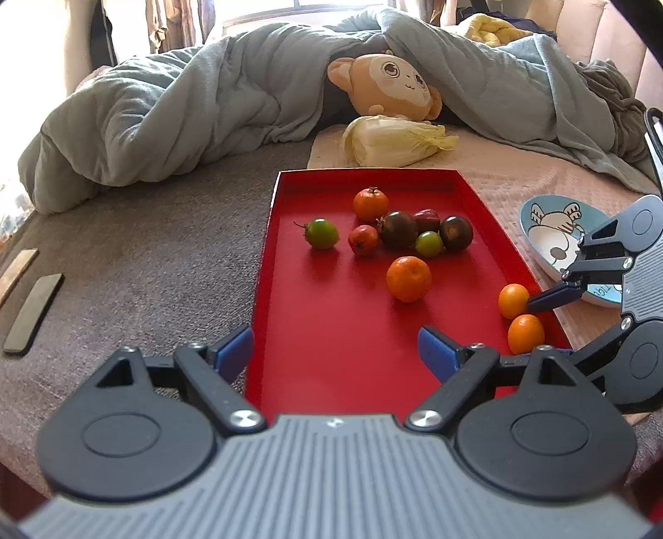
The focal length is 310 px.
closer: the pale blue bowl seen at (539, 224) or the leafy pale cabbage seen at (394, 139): pale blue bowl
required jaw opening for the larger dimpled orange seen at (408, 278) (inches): 1.5
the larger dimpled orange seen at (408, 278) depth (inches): 9.7
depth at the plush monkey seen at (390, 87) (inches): 18.9
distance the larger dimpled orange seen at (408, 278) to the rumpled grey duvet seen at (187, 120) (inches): 16.6
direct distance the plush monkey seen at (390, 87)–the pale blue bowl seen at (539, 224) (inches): 13.3
